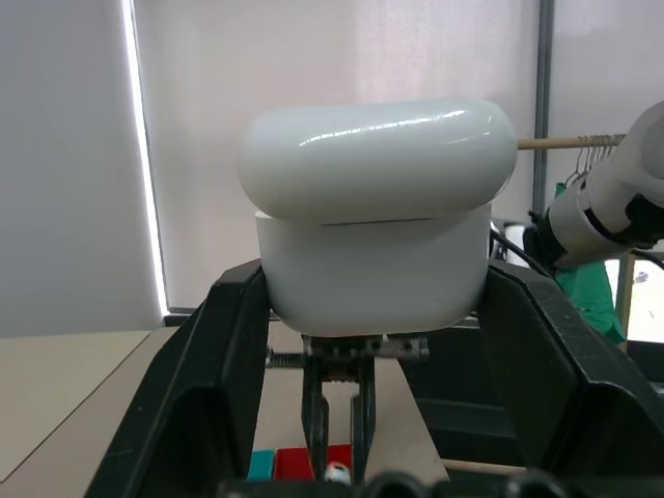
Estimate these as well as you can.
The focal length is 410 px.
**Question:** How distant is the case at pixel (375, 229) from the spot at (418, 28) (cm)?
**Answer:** 104.7 cm

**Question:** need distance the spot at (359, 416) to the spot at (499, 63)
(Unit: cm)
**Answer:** 99.0 cm

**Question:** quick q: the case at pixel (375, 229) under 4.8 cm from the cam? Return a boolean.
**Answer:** false

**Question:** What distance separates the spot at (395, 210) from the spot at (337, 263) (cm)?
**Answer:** 1.8 cm

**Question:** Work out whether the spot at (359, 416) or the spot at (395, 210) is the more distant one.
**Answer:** the spot at (359, 416)

